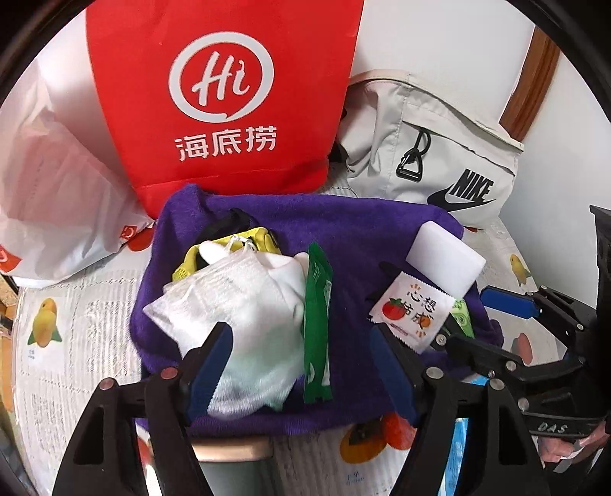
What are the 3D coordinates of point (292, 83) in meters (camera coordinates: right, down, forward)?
(-0.008, -0.152, 0.153)

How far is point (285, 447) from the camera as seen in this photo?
147mm

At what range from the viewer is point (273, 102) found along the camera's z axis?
0.165 metres

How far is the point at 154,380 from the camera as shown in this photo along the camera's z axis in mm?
64

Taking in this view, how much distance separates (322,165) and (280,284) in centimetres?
15.3

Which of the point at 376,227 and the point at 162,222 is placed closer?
the point at 162,222

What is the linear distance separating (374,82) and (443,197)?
164 mm

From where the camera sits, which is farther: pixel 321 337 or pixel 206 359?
pixel 321 337

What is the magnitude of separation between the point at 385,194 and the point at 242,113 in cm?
18.5

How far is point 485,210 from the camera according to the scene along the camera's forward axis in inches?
10.99

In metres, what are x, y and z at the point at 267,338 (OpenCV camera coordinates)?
(-0.024, 0.051, 0.156)

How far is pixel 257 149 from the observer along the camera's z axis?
20.4cm

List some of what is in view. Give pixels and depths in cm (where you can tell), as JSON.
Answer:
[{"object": "purple towel", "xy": [355, 229], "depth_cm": 26.1}, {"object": "white plastic bag", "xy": [57, 198]}]

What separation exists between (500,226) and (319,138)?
1.390 ft

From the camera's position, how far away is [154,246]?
0.610 ft

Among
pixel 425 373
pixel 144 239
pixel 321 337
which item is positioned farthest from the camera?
pixel 144 239

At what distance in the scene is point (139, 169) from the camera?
0.182 meters

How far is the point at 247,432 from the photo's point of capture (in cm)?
12.0
